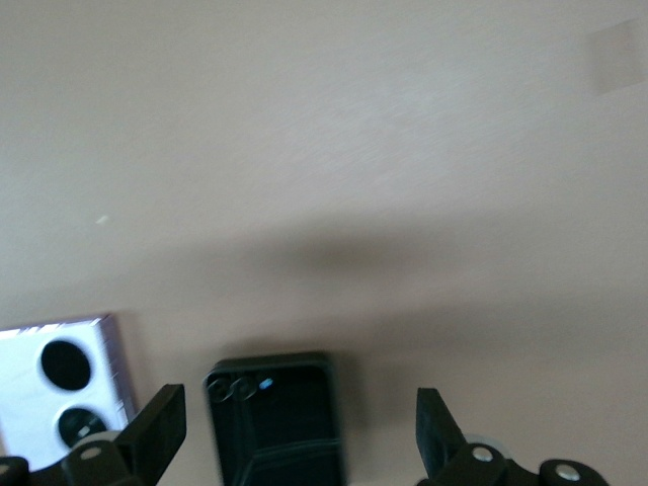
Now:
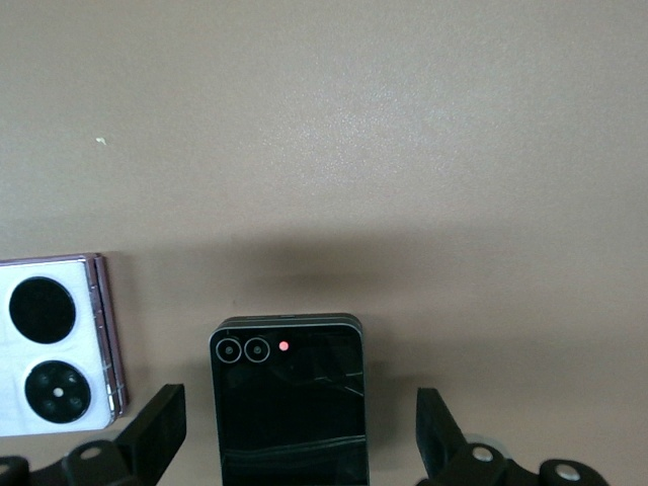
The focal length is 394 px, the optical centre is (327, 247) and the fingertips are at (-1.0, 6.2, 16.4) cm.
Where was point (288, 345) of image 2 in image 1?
[271, 381]
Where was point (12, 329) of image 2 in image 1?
[42, 382]
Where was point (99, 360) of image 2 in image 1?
[114, 404]
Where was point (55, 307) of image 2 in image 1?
[75, 362]
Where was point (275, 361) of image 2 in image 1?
[259, 396]
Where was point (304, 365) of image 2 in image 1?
[285, 398]
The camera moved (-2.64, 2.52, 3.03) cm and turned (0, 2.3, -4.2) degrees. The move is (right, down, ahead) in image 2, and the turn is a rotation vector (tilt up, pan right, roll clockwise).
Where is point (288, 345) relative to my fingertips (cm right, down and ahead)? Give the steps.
Same point in image 1: (271, 381)
Lens distortion: small
With the camera's turn undone = (271, 381) rotated by (0, -2.3, 4.2) degrees = (245, 377)
Disparity in x = 245 - 288 = -43 px
Pixels from centre = 245 - 327 = -82 px
Depth = (focal length · move right - pixels from centre · move ahead) / disparity = (394 · (-2.64) - (-82) · 3.03) / (-43) = (-1040.16 - (-248.46)) / (-43) = -791.7 / (-43) = 18.4 cm
Right of the camera = (x - centre x) · depth / focal length = (288 - 327) · 18.4 / 394 = -1.8 cm
Down from the camera = (y - centre y) · depth / focal length = (345 - 247) · 18.4 / 394 = 4.6 cm
Offset = (right, down, depth) - fingertips = (-1.8, 4.6, 18.4) - (-1.0, 6.2, 16.4) = (-0.8, -1.6, 2.0) cm
Would the fingertips close on that exact spot? no
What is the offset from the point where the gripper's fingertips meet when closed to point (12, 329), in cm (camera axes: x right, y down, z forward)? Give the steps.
Same point in image 1: (42, 382)
Lens distortion: small
With the camera's turn undone = (42, 382) rotated by (0, -2.3, 4.2) degrees = (8, 364)
Disparity in y = 364 - 329 = 35 px
Pixels from centre = 364 - 247 = 117 px
Depth = (focal length · move down - pixels from centre · move ahead) / disparity = (394 · 2.52 - 117 · 3.03) / 35 = (992.88 - 354.51) / 35 = 638.37 / 35 = 18.2 cm
Right of the camera = (x - centre x) · depth / focal length = (12 - 327) · 18.2 / 394 = -14.6 cm
Down from the camera = (y - centre y) · depth / focal length = (329 - 247) · 18.2 / 394 = 3.8 cm
Offset = (right, down, depth) - fingertips = (-14.6, 3.8, 18.2) - (-1.0, 6.2, 16.4) = (-13.6, -2.4, 1.8) cm
Would the fingertips close on that exact spot? no
